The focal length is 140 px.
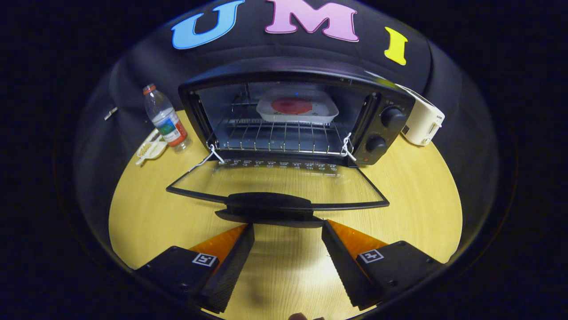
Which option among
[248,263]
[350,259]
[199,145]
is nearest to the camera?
[350,259]

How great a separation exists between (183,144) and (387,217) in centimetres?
45.0

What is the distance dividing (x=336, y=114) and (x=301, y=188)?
6.76 inches

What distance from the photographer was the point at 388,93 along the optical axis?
0.384 ft

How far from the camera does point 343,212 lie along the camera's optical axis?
0.619 feet

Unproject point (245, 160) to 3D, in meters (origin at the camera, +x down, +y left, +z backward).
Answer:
(-0.004, 0.080, -0.259)

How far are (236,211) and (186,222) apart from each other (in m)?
0.136

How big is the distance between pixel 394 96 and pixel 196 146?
403mm

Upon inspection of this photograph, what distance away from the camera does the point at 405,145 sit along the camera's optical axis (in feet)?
1.027

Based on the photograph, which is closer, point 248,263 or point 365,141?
point 248,263

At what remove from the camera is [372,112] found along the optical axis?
0.149 meters

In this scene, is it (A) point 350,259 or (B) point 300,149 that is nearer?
(A) point 350,259

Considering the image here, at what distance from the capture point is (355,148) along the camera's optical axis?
0.205 metres

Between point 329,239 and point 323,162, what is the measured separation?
6.27 inches

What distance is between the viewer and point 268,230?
17.1 cm

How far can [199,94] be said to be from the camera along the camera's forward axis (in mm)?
145

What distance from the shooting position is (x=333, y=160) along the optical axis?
0.775 feet

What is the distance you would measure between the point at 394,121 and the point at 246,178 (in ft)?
0.810

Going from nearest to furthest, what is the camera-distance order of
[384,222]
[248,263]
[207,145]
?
[248,263]
[384,222]
[207,145]

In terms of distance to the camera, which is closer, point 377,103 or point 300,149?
point 377,103

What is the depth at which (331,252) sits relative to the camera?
0.320 feet

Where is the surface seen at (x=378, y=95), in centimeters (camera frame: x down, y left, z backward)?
(-9.0, -10.7, -12.5)

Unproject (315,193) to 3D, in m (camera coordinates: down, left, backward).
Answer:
(0.055, -0.042, -0.212)
